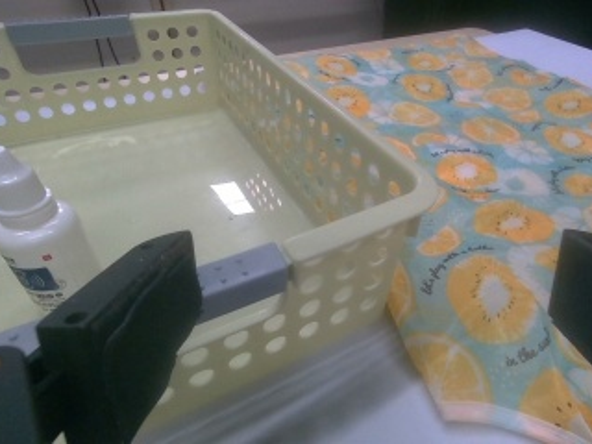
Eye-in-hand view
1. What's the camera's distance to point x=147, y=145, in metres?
0.331 metres
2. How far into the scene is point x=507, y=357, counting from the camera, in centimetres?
17.2 centimetres
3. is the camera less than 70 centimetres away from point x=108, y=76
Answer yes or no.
yes
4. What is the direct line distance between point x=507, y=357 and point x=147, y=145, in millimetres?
292 millimetres
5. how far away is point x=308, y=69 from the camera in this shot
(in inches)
16.9 inches
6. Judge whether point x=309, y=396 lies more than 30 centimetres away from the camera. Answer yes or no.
no
